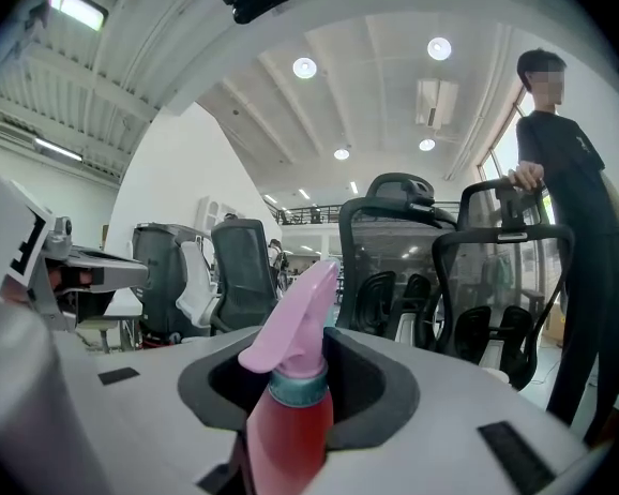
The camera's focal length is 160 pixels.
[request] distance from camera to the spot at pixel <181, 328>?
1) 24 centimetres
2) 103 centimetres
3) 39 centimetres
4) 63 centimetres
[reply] 2
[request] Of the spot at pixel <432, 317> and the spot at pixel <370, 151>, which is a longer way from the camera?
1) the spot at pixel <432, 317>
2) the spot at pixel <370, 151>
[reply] 2
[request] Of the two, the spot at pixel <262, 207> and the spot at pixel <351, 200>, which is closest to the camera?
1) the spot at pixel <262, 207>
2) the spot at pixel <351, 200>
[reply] 2
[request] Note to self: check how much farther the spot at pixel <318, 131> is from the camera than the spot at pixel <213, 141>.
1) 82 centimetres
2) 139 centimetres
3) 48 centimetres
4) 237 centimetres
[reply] 4
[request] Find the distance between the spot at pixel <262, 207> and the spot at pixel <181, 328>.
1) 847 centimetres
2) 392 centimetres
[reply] 2
